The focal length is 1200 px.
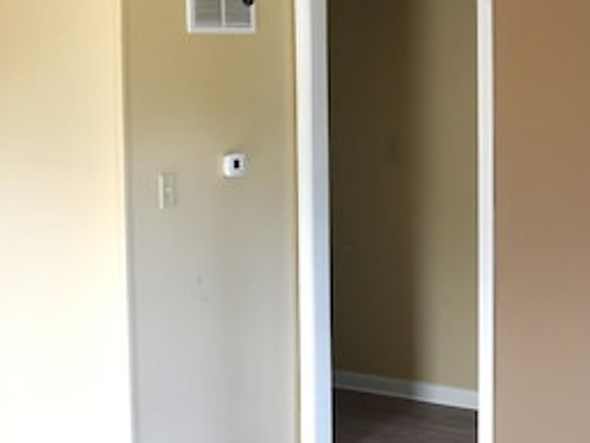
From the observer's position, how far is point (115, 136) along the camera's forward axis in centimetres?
400

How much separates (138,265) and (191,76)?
0.72m

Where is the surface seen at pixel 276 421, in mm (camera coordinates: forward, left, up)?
(4881, 76, -811)

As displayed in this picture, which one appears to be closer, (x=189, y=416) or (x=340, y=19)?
(x=189, y=416)

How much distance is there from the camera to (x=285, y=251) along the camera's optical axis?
16.1 feet

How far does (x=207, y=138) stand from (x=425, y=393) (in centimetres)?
231

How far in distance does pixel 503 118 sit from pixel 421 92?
5.19 feet

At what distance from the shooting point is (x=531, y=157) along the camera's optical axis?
4.43 m

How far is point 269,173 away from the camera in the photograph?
4.78 m

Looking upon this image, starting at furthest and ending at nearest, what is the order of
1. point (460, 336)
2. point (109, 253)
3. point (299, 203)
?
point (460, 336), point (299, 203), point (109, 253)

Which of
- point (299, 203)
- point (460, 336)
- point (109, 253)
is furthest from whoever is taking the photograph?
point (460, 336)

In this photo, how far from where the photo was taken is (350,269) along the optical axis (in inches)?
249

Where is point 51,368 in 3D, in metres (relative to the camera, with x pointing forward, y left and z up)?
(4.26, 0.88, -0.53)

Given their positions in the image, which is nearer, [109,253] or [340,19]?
[109,253]

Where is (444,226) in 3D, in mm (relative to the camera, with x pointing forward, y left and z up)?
(6026, -727, -24)

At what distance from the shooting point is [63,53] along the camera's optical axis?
4.10 m

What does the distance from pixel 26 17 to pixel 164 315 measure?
116 cm

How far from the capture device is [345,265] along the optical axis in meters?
6.35

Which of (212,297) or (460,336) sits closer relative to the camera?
(212,297)

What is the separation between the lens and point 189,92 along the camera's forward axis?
4.29 m

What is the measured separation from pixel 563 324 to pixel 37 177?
195 centimetres

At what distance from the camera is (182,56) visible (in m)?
4.25

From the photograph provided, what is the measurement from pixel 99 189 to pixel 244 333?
936mm
